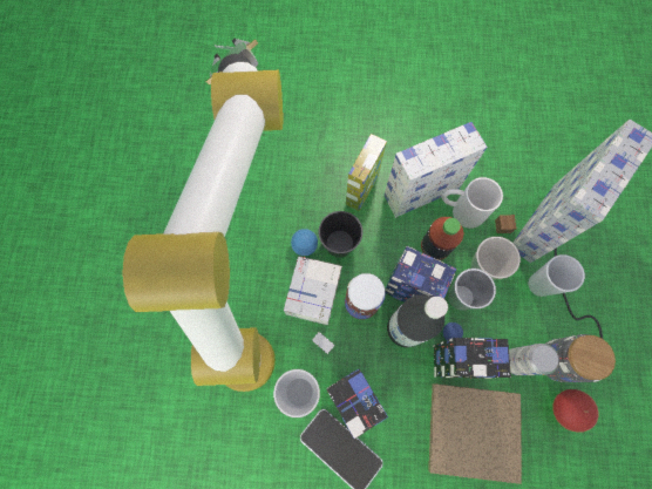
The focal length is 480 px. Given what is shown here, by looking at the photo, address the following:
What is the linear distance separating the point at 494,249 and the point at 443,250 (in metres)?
0.12

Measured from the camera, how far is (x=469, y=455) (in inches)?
35.51

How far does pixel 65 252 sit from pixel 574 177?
1.05 m

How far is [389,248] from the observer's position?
3.398 feet

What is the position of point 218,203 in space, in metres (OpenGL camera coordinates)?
(-0.128, 0.049, -0.571)

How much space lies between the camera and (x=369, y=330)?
0.99m

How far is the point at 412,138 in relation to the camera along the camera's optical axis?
3.634 ft

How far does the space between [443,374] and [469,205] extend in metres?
0.33

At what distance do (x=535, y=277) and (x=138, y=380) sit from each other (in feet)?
2.70

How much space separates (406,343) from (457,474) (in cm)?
26.0

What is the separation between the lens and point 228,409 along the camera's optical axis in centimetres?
94.6

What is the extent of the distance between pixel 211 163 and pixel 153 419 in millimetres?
596

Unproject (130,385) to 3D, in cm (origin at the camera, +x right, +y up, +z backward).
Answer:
(-39.1, -28.1, -96.0)

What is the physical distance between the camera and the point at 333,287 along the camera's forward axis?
94.7 centimetres

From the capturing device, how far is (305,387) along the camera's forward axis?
95.3 centimetres

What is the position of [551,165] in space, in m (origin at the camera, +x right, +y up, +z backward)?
(0.512, 0.178, -1.087)

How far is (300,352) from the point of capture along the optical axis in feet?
3.20

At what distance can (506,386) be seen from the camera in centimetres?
95.6
